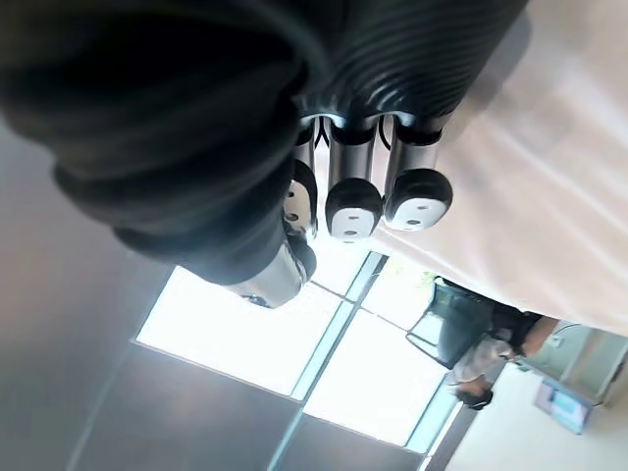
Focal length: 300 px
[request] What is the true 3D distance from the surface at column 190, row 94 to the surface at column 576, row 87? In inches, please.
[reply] 5.5 inches
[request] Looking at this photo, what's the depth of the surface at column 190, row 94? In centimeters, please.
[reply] 4.3 centimeters
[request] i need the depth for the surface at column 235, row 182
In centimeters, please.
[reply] 5.6 centimeters
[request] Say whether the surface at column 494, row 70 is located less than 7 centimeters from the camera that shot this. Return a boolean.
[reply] False
